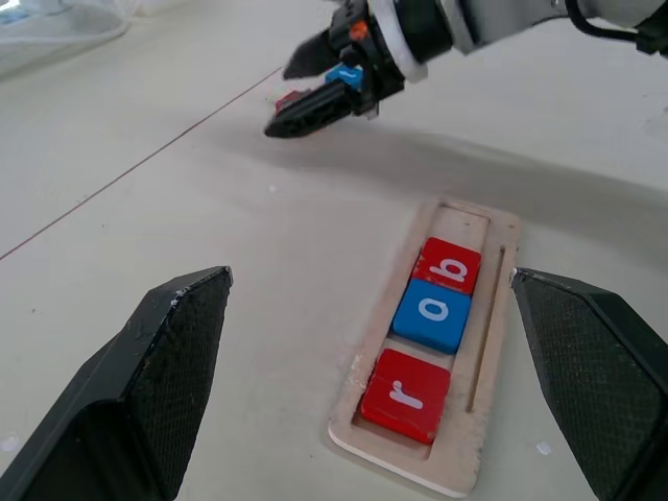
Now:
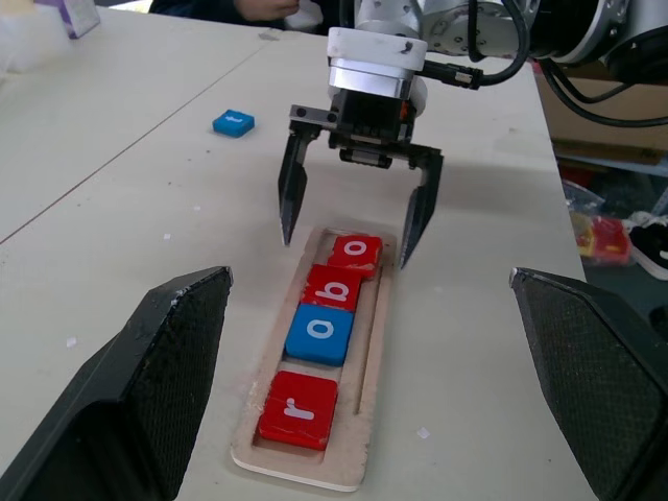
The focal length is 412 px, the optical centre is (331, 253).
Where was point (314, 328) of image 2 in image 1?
[427, 307]
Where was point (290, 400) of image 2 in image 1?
[397, 383]
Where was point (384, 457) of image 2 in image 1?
[498, 467]
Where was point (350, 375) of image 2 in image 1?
[463, 366]
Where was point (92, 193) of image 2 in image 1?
[203, 137]
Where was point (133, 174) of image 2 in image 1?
[243, 122]
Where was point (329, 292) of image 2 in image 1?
[445, 270]
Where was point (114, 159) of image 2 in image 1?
[225, 105]
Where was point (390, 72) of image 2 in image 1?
moved
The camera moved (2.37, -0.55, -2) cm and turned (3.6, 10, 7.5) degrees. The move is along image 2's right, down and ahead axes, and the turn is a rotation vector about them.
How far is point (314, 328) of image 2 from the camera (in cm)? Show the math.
Same point in image 1: (427, 307)
Lens distortion: small
Without the rotation = (427, 307) rotated by (-3.6, -10, -7.5) degrees = (362, 324)
Disparity in x = 362 - 314 = 48 px
Pixels from centre = 362 - 331 = 31 px
Depth = (focal length * move right - pixels from centre * move ahead) / disparity = (412 * 2.37 - 31 * (-2)) / 48 = (976.44 - (-62)) / 48 = 1038.44 / 48 = 21.6 cm
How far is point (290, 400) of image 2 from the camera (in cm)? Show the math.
Same point in image 1: (397, 383)
Lens distortion: small
Without the rotation = (397, 383) rotated by (-3.6, -10, -7.5) degrees = (343, 405)
Disparity in x = 343 - 290 = 53 px
Pixels from centre = 343 - 331 = 12 px
Depth = (focal length * move right - pixels from centre * move ahead) / disparity = (412 * 2.37 - 12 * (-2)) / 53 = (976.44 - (-24)) / 53 = 1000.44 / 53 = 18.9 cm
